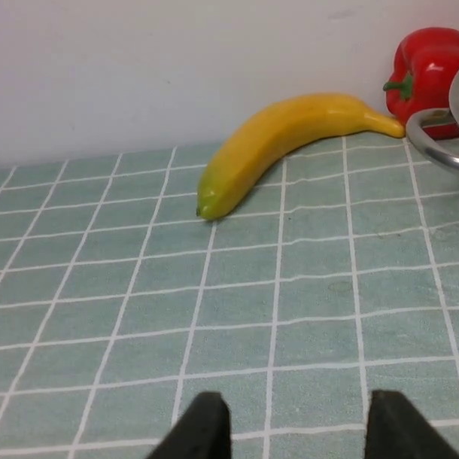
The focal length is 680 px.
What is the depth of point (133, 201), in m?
0.507
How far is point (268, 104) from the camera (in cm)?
55.8
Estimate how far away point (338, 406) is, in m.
0.321
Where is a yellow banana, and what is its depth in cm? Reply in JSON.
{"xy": [308, 118], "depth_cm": 51.7}
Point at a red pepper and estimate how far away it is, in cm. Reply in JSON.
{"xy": [435, 48], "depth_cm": 47.9}
